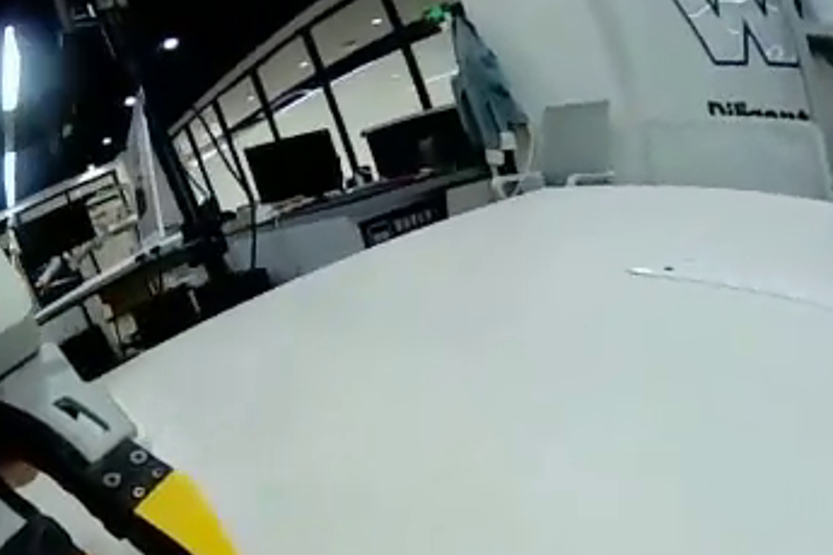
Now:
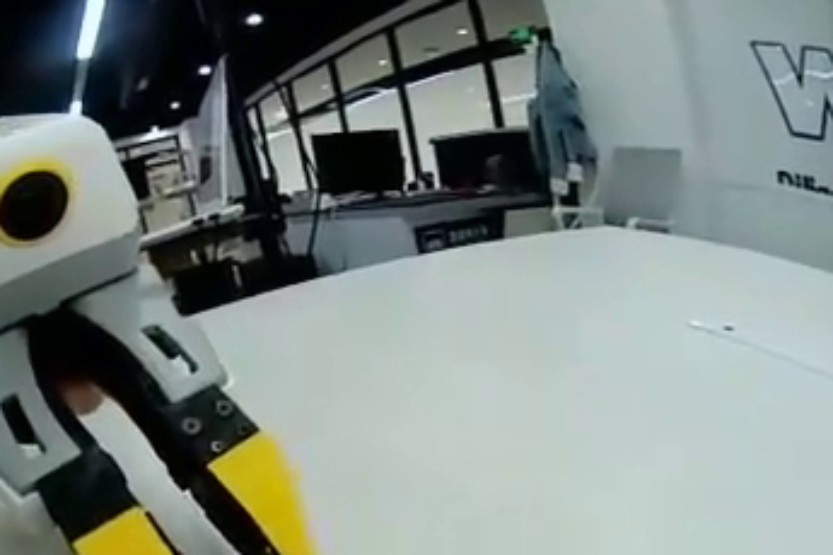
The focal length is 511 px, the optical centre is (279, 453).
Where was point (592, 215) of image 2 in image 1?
[532, 180]
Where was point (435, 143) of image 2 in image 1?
[367, 135]
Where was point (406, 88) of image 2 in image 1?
[331, 85]
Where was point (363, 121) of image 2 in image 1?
[293, 126]
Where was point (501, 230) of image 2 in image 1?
[444, 210]
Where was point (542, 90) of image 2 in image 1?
[462, 65]
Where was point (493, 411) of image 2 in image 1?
[437, 398]
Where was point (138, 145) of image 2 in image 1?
[77, 187]
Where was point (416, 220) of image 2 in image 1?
[359, 216]
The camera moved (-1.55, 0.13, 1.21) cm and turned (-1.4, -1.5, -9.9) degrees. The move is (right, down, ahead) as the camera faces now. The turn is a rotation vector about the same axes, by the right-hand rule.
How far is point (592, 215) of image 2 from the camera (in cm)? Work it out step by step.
In image 1: (532, 180)
Lens distortion: too large to triangulate
Depth ≈ 176.6 cm
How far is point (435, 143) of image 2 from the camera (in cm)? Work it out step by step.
In image 1: (367, 135)
Lens distortion: too large to triangulate
Depth ≈ 262.7 cm
